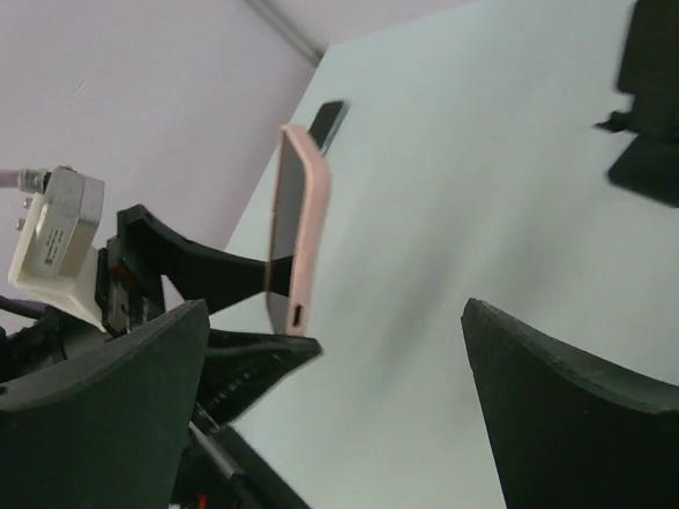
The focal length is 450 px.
### Can you tell how much farther the camera is from the spot at [244, 276] than from the spot at [267, 350]? Use inches. Digits only.
2.7

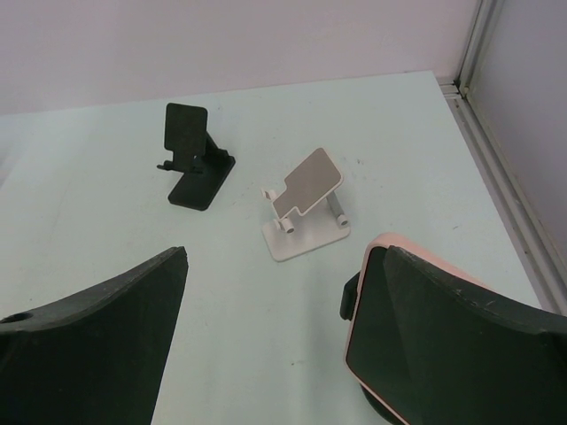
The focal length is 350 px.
### Can you tell how much farther the camera is from the spot at [194, 35] than from the spot at [477, 363]? Use inches. Digits only.
21.3

